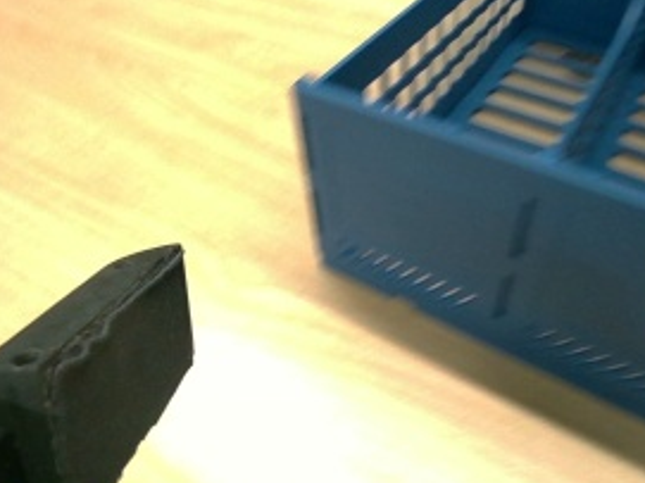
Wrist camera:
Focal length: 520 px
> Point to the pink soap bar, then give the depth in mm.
Pink soap bar not visible
> Tell me: the spot at pixel <486, 458> or the spot at pixel <320, 350>, which is nearer the camera?
The spot at pixel <486, 458>
> how far behind the spot at pixel <620, 279>, depth-wise, is the spot at pixel <346, 479>?
36 mm
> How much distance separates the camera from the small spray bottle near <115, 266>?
No small spray bottle in this image
> Range to the blue file rack near <543, 184>?
137 mm
